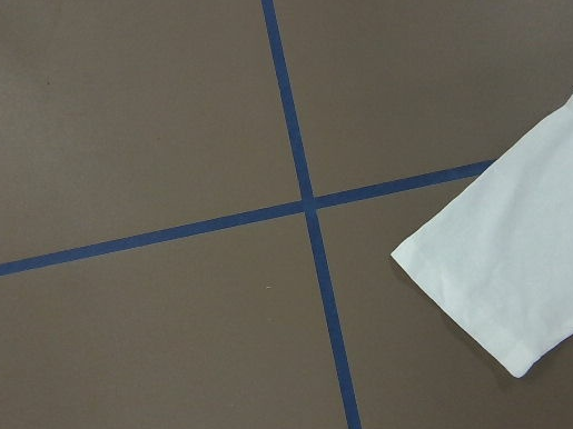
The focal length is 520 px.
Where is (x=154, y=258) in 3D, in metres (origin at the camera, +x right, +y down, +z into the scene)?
(-0.110, 0.037, 0.433)

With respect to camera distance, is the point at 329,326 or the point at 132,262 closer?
the point at 329,326

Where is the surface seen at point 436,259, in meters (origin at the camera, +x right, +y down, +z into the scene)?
(0.118, 0.035, 0.404)

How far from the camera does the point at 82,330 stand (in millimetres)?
431

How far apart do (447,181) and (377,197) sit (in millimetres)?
57

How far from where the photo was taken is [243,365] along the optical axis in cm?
41.1

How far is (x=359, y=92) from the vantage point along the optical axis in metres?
0.435

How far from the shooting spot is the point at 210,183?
1.437 feet

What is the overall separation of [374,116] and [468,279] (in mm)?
152

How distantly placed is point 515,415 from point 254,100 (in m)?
0.323

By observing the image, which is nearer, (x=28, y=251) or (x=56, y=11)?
(x=28, y=251)

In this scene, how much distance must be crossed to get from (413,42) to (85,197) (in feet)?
1.018

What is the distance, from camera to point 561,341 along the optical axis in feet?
1.262

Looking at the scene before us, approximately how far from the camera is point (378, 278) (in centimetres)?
40.9

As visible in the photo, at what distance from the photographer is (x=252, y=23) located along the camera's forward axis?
0.457m

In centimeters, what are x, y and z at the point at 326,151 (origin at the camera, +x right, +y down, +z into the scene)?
(3.3, -5.2, 43.0)

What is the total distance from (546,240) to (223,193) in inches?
10.23

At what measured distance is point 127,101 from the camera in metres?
0.459

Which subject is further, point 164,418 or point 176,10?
point 176,10

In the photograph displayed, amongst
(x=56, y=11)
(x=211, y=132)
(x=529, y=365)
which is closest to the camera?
(x=529, y=365)

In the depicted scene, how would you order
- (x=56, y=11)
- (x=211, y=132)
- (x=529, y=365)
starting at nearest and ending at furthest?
(x=529, y=365), (x=211, y=132), (x=56, y=11)

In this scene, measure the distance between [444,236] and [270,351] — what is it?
16.5cm

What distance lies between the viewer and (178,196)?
43.9 centimetres
